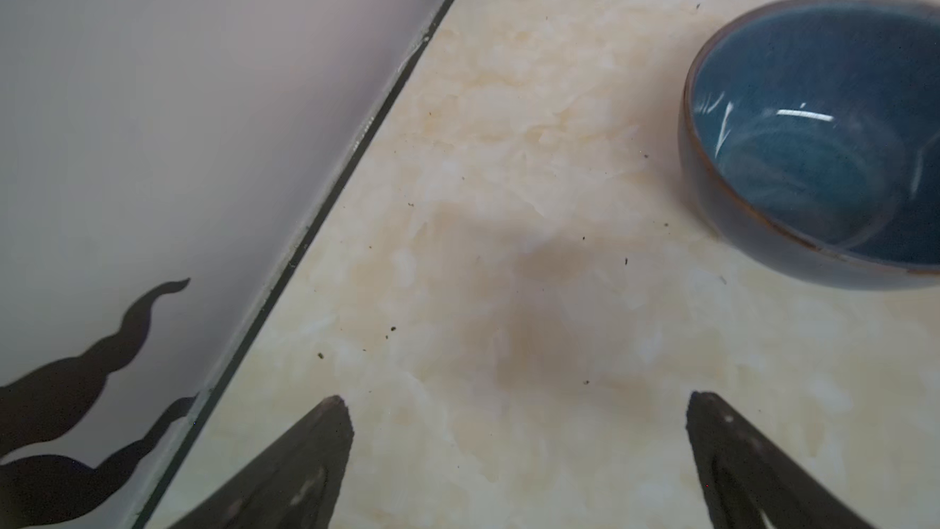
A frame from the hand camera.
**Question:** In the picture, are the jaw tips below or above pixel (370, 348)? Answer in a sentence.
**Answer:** The jaw tips appear below pixel (370, 348) in the picture.

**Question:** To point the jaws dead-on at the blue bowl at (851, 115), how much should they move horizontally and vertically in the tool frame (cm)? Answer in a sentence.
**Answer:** Move the gripper 18.1 centimeters to the right and 4.8 centimeters up.

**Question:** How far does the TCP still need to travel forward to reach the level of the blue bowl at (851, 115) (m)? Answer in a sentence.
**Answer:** Only counting the approach direction, the blue bowl at (851, 115) is forward of the fingertip plane by 0.132 meters.

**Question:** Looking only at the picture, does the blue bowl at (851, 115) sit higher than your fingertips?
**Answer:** Yes.

